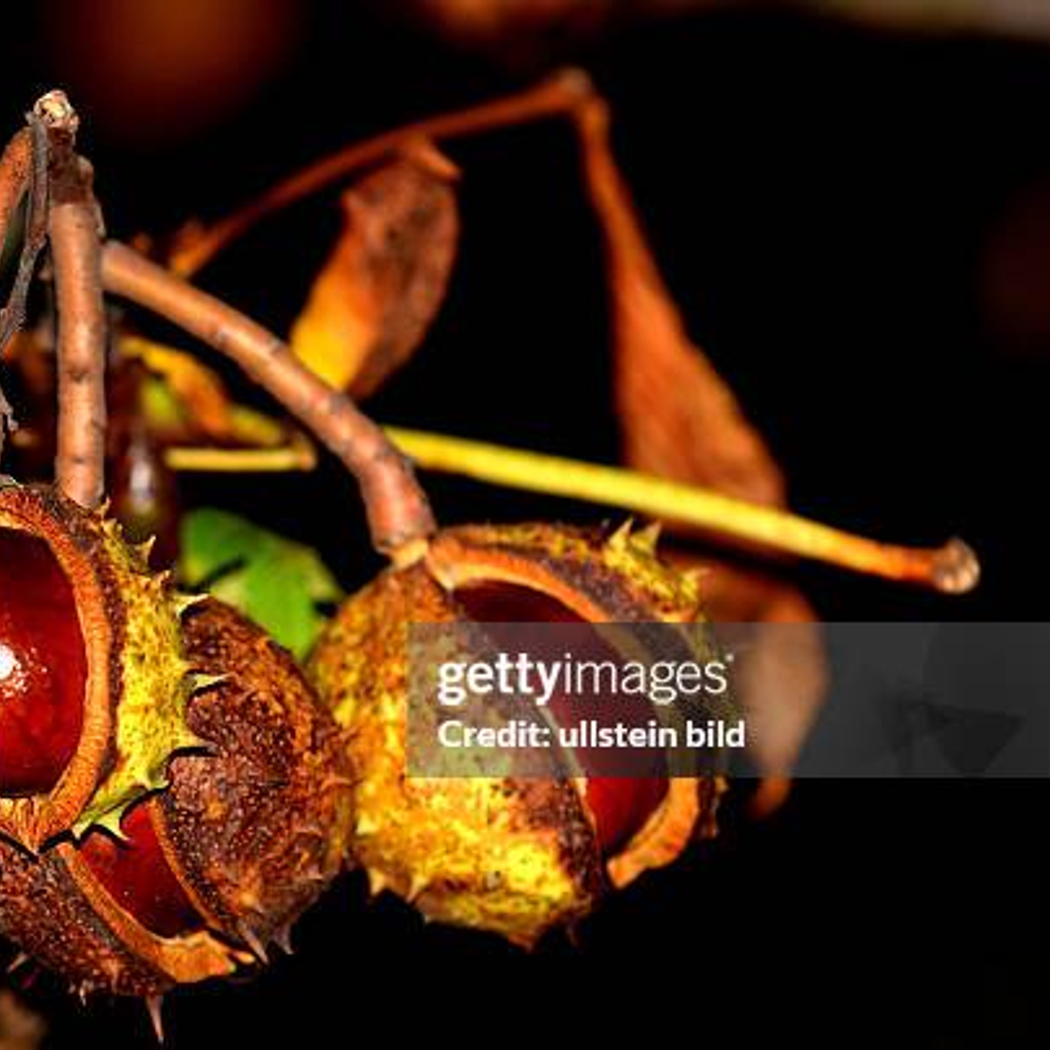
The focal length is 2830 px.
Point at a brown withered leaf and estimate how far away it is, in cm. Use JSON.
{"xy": [701, 455], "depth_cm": 41.6}
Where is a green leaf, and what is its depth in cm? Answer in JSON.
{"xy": [257, 574], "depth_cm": 38.3}
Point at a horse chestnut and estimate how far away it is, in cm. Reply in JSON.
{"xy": [501, 820], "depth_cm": 33.1}
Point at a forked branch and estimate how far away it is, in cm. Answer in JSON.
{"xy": [291, 392], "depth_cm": 34.0}
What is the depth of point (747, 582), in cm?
41.0
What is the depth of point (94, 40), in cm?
53.3
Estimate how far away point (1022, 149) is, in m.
0.531
